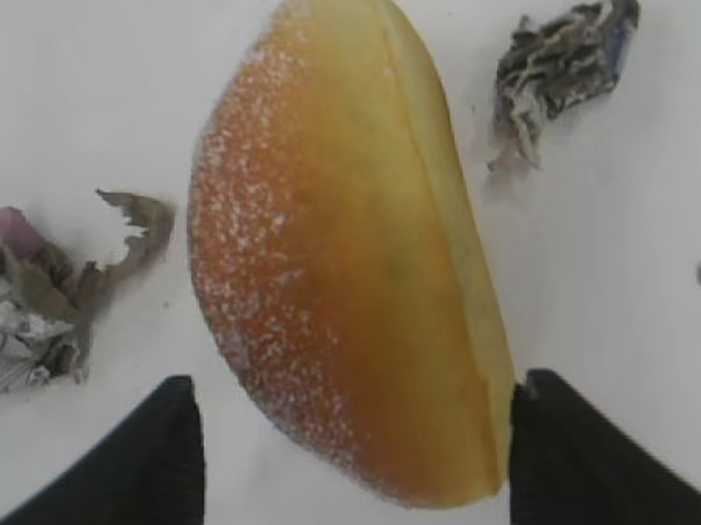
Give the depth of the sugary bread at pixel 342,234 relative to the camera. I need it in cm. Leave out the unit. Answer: 14.6
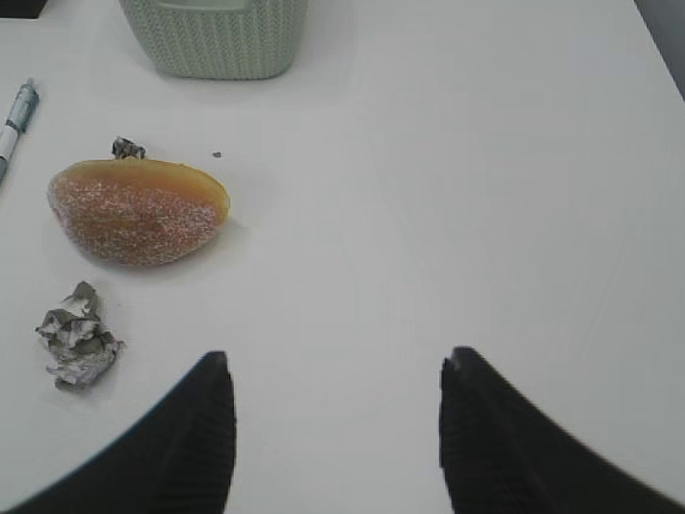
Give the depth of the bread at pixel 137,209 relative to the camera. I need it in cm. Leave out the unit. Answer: 35.1
